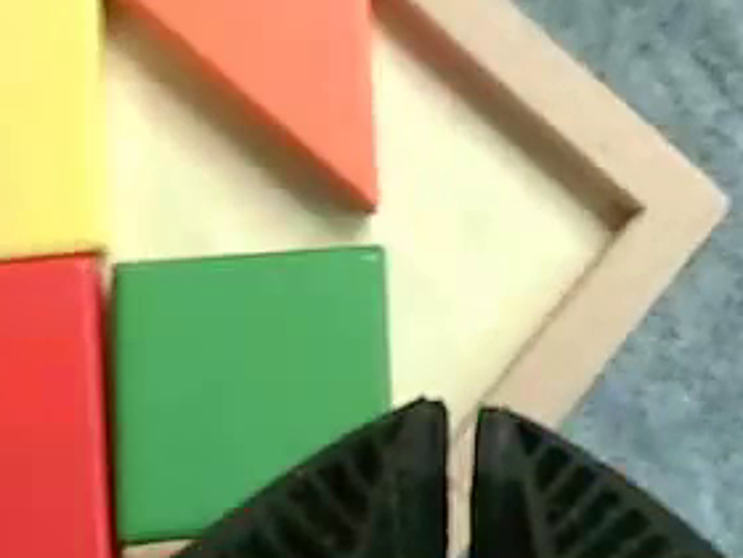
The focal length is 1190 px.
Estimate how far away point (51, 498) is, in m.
0.152
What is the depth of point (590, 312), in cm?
17.2
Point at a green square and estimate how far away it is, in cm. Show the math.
Location: (248, 357)
Endpoints: (114, 404), (389, 385)
Apparent size = √((389 - 114)² + (404 - 385)²) = 276 px
True size ≈ 3.5 cm
Depth = focal length · true size / apparent size = 1190 · 3.5 / 276 = 15.1 cm
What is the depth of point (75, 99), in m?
0.157
